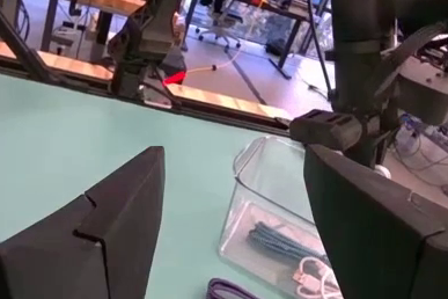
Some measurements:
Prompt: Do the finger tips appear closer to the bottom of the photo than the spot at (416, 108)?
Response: Yes.

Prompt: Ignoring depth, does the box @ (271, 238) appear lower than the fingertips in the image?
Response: Yes.

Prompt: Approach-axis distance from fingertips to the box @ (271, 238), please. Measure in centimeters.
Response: 24.6 centimeters.

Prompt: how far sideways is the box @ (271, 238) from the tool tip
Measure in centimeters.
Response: 5.9 centimeters right, approximately.

